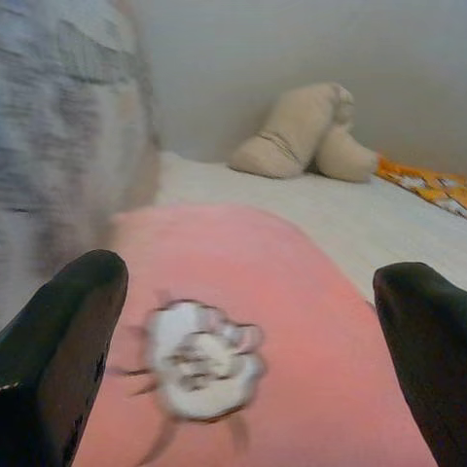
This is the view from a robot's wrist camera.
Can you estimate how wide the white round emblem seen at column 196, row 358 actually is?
about 2.8 inches
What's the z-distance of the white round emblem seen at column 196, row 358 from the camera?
about 9.2 inches
